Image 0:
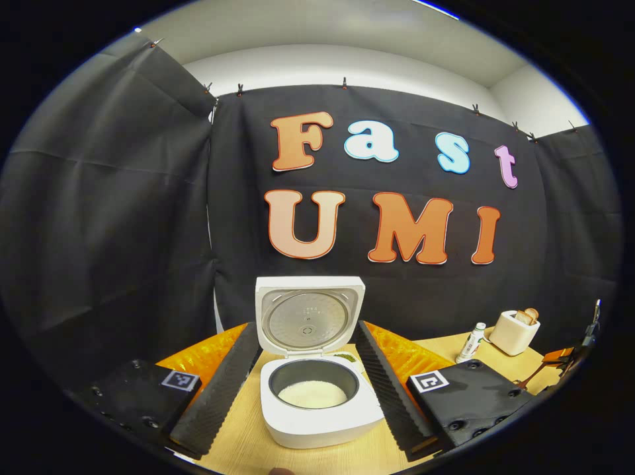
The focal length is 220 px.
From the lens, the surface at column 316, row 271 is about 88 centimetres away.
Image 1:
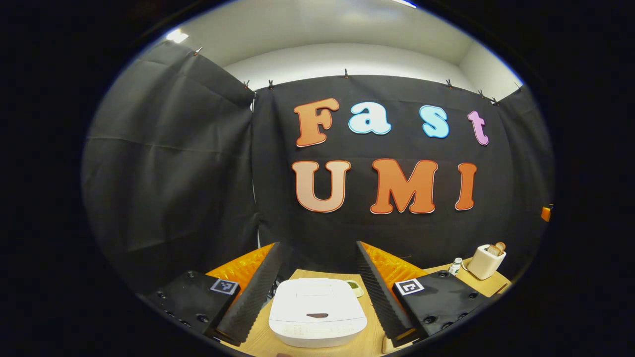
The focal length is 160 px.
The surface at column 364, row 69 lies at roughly 84 centimetres from the camera.
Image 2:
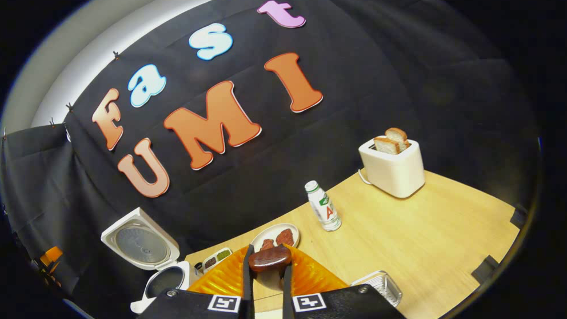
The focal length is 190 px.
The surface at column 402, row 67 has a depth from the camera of 78 centimetres.
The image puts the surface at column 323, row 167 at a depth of 85 centimetres.
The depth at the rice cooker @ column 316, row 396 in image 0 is 40 centimetres.
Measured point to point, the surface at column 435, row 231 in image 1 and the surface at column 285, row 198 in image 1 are 94 centimetres apart.
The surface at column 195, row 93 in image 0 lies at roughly 64 centimetres from the camera.
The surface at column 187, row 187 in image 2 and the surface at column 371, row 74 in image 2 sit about 112 centimetres from each other.
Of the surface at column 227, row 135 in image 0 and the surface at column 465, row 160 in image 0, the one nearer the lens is the surface at column 465, row 160 in image 0.
